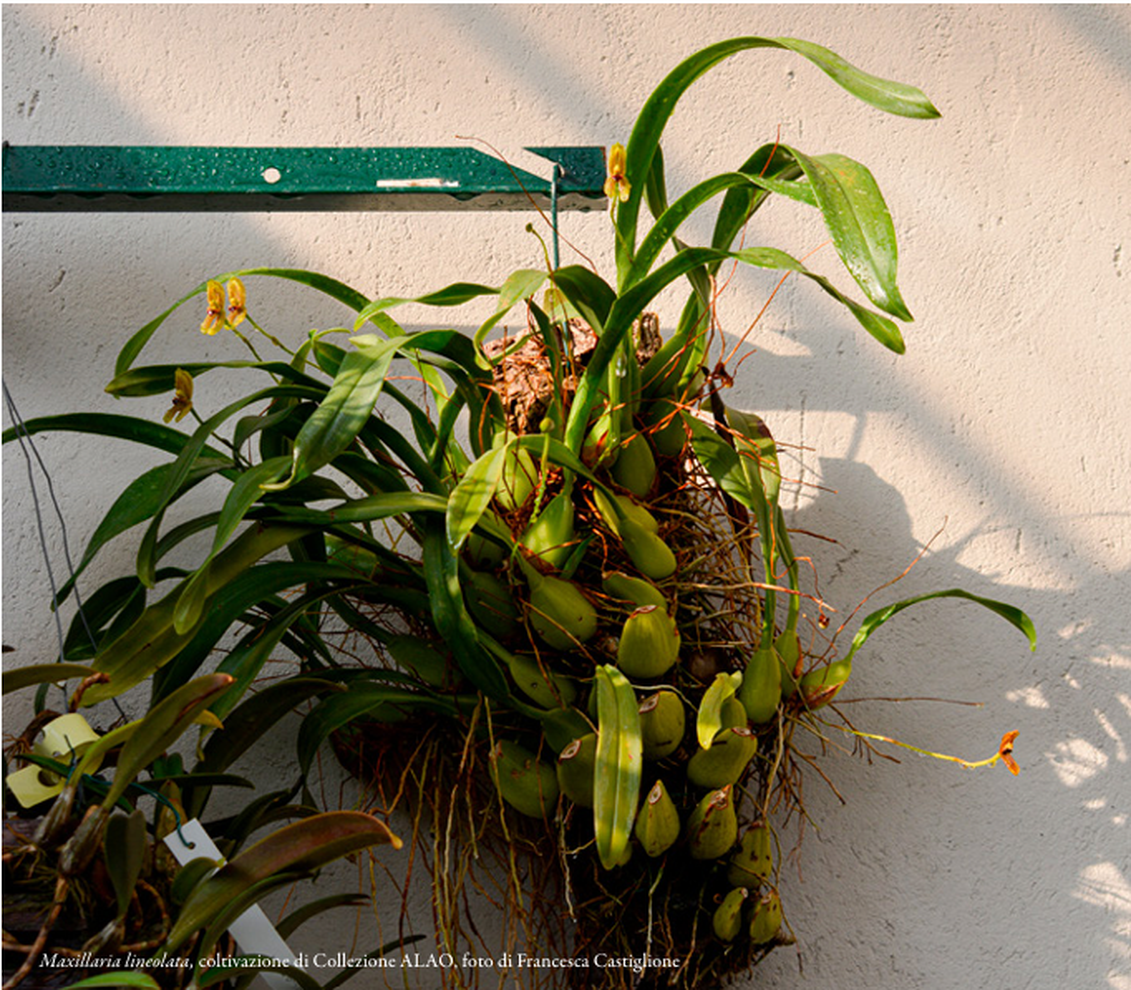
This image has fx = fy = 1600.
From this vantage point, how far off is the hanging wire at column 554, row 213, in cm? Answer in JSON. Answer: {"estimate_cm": 78.6}
